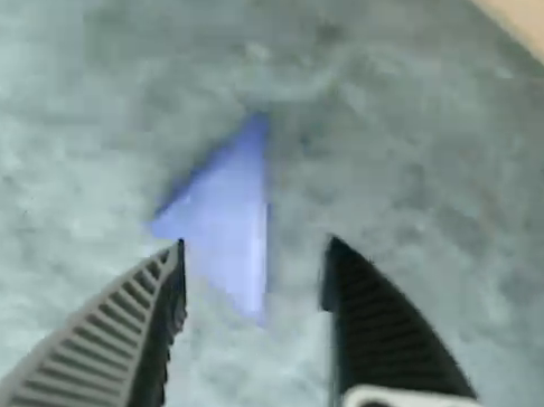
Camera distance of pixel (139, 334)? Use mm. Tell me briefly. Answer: It's about 92 millimeters away.
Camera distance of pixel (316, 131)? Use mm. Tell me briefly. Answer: It's about 138 millimeters away.
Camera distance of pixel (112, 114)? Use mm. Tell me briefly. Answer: It's about 134 millimeters away.
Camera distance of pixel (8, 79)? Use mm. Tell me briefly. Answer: It's about 129 millimeters away.
